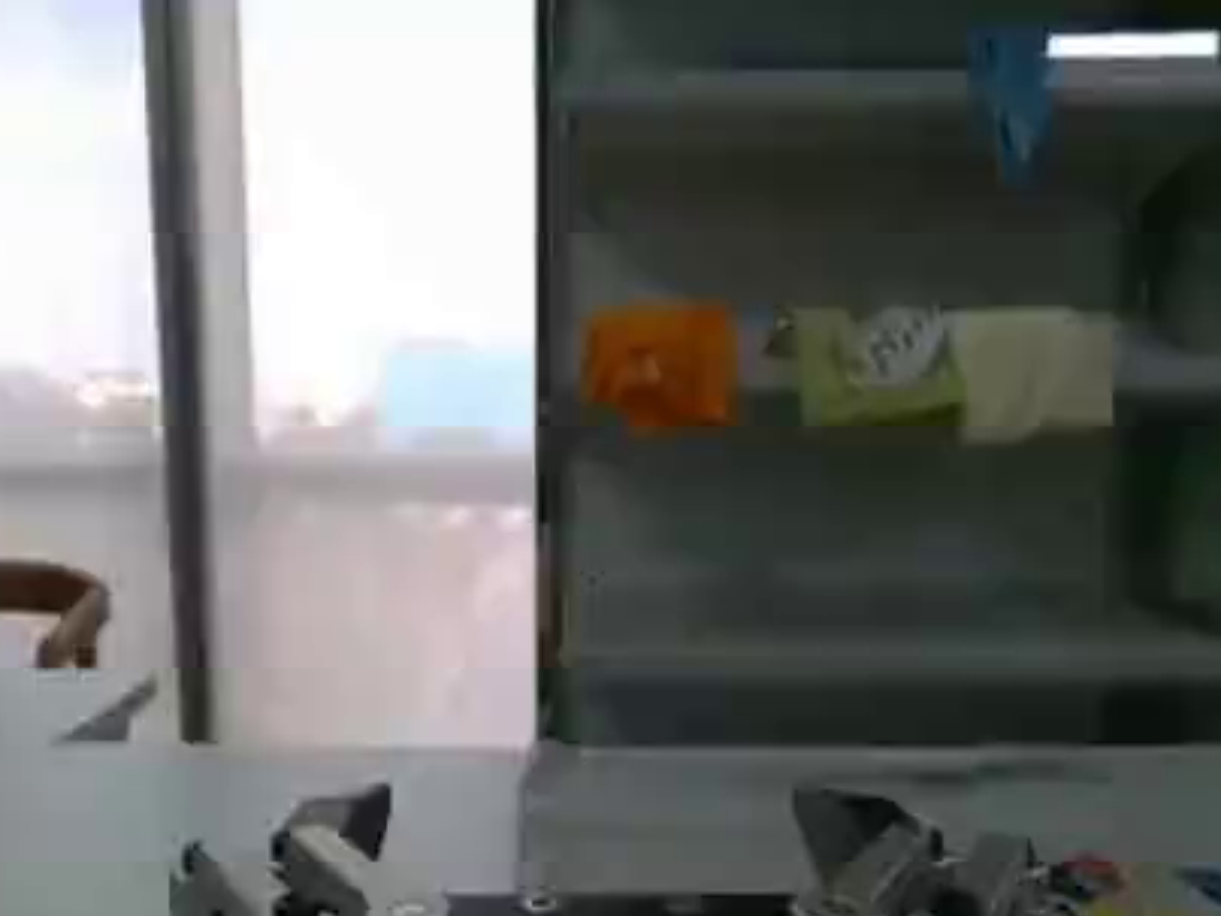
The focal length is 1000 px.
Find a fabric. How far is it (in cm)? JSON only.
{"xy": [663, 352], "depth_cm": 119.8}
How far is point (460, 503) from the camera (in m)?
1.84
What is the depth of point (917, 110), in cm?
124.9
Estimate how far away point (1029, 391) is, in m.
1.20
